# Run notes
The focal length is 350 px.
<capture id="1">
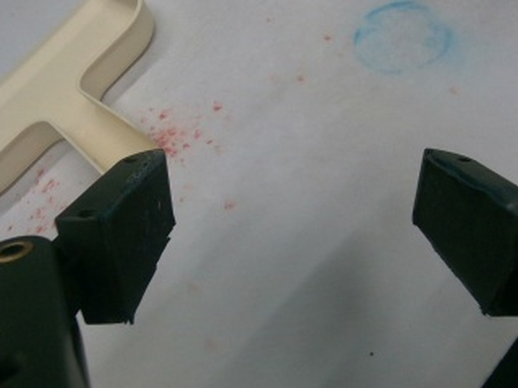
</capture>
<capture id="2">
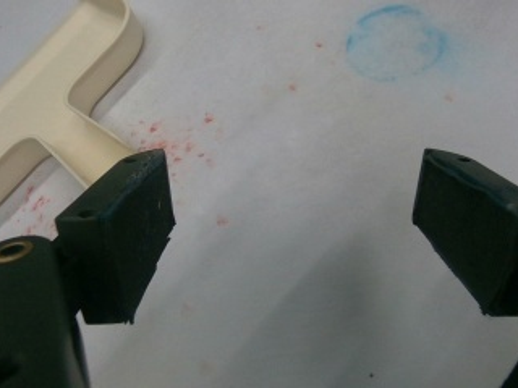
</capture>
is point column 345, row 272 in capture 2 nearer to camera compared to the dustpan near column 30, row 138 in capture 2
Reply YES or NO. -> YES.
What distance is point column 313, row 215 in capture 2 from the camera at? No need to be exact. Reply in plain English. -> It's roughly 14 cm from the lens.
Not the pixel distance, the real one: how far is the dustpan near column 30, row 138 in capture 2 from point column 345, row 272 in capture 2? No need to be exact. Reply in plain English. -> Close to 17 cm.
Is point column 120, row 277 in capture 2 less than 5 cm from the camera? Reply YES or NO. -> NO.
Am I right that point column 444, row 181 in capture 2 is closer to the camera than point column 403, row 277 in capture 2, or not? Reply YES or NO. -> YES.
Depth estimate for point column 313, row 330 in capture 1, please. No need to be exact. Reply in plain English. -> Estimated at 13 cm.
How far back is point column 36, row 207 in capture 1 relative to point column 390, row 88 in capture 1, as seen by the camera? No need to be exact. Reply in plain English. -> Roughly 4 cm.
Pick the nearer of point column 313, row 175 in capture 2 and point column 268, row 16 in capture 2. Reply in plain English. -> The closer one is point column 313, row 175 in capture 2.
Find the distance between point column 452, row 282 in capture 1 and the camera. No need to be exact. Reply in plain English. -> That's 12 cm.
